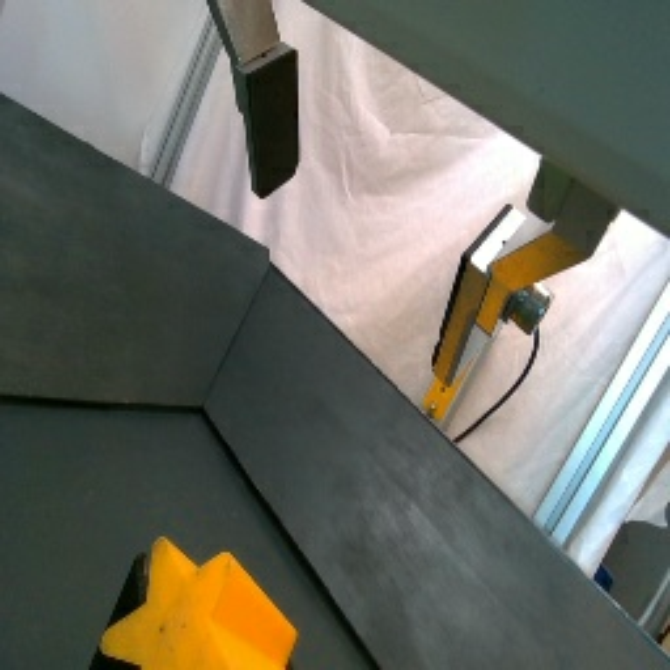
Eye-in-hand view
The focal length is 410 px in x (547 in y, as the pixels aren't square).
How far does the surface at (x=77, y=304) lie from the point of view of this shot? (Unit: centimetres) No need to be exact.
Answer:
Measured from the camera, the surface at (x=77, y=304) is 40 cm away.
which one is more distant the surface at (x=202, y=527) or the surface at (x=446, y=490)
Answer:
Of the surface at (x=202, y=527) and the surface at (x=446, y=490), the more distant from the viewpoint is the surface at (x=446, y=490).
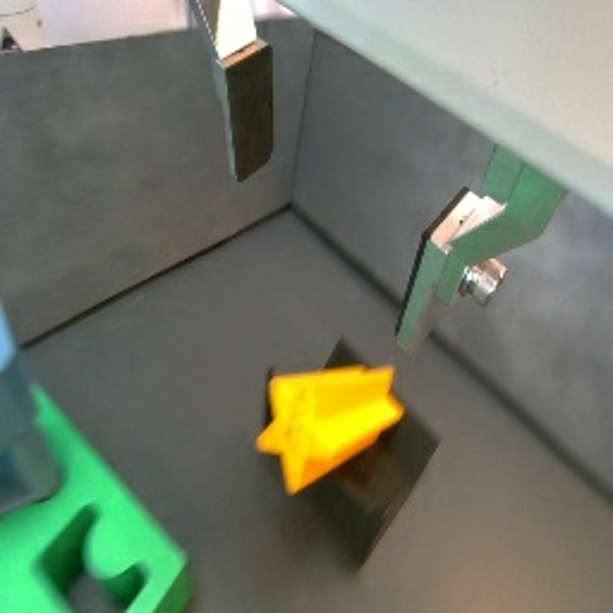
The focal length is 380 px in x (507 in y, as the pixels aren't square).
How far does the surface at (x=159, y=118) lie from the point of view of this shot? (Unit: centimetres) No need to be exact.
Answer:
Measured from the camera, the surface at (x=159, y=118) is 46 cm away.
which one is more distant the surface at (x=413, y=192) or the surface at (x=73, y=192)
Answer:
Of the surface at (x=413, y=192) and the surface at (x=73, y=192), the more distant from the viewpoint is the surface at (x=413, y=192).
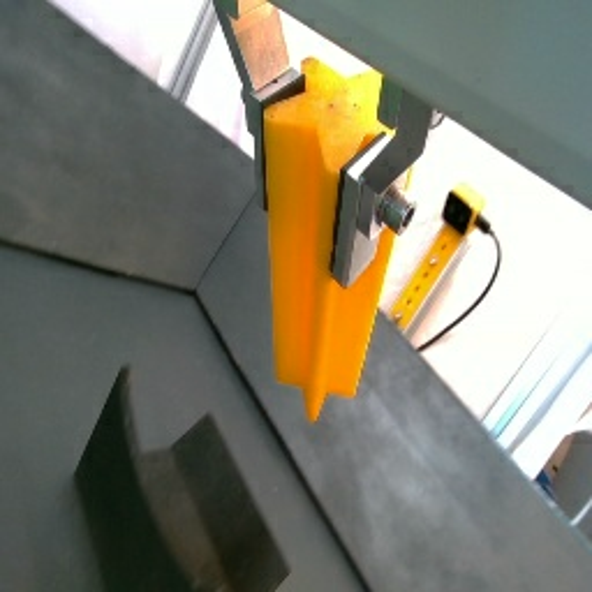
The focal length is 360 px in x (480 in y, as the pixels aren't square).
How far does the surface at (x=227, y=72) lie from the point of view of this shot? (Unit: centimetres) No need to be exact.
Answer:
Measured from the camera, the surface at (x=227, y=72) is 93 cm away.
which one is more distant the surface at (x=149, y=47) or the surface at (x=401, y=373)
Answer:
Of the surface at (x=149, y=47) and the surface at (x=401, y=373), the more distant from the viewpoint is the surface at (x=149, y=47).
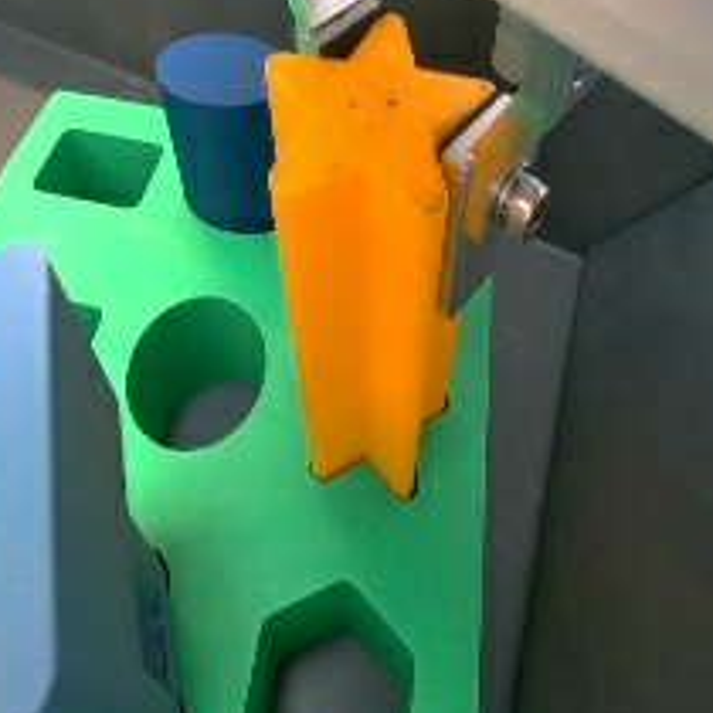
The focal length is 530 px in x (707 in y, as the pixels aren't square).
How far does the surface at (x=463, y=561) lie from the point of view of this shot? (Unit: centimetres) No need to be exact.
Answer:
Measured from the camera, the surface at (x=463, y=561) is 18 cm away.
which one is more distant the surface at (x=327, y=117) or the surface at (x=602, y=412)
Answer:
Of the surface at (x=327, y=117) and the surface at (x=602, y=412), the more distant from the viewpoint is the surface at (x=602, y=412).
